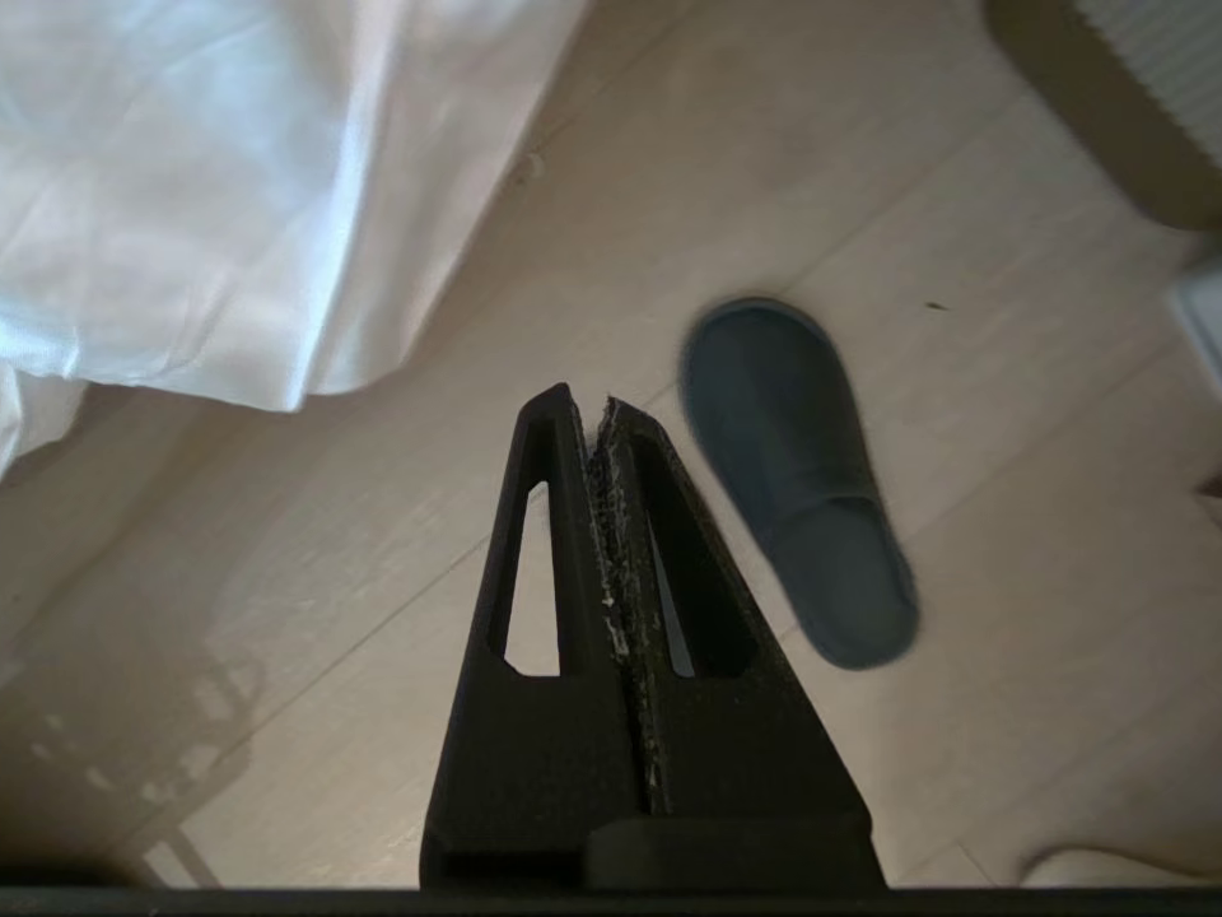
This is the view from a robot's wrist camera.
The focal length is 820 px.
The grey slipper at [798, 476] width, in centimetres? 9.9 cm.
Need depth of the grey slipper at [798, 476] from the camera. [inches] 22.1 in.
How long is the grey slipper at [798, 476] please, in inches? 11.5 in.
